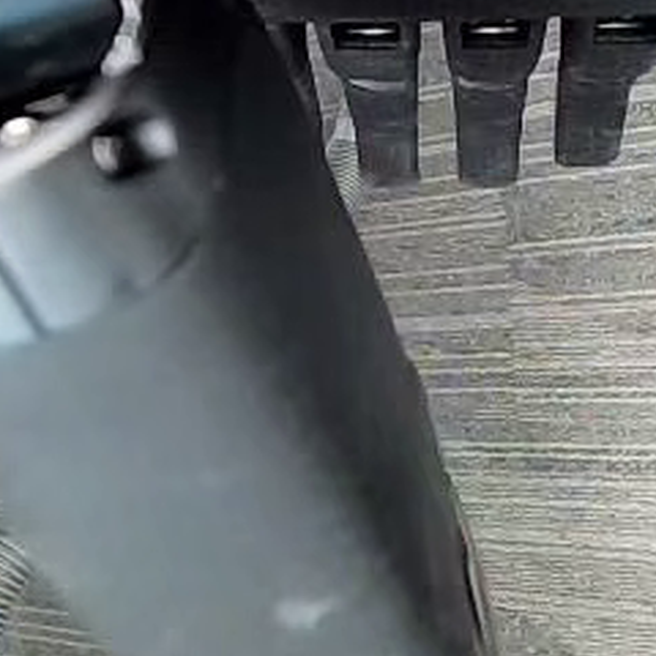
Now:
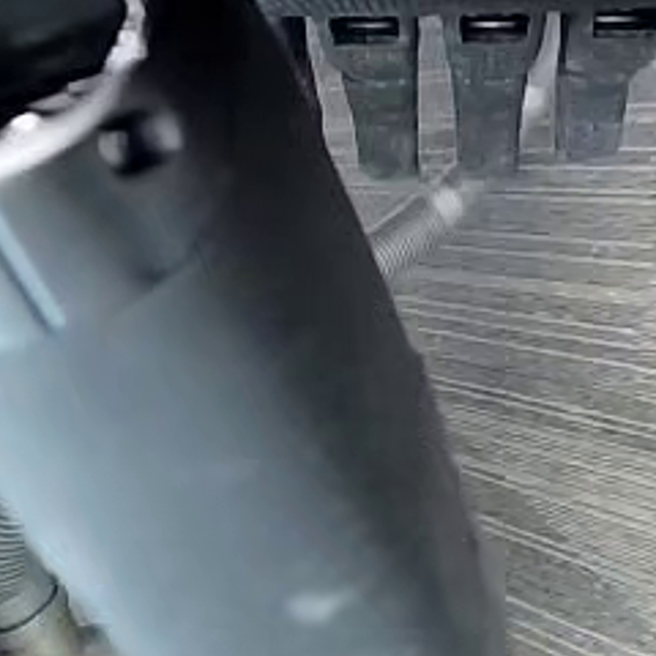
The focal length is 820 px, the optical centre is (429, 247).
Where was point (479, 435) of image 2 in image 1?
hidden
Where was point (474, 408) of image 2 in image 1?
hidden
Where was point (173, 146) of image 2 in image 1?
on the gripper
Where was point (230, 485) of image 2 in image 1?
on the gripper
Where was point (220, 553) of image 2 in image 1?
on the gripper
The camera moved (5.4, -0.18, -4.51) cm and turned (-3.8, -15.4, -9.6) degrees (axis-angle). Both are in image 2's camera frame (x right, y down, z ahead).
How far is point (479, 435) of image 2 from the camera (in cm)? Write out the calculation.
Same point in image 1: hidden, so can't triangulate
Estimated depth ≈ 77.2 cm
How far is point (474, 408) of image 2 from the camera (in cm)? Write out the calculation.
Same point in image 1: hidden, so can't triangulate
Estimated depth ≈ 77.9 cm
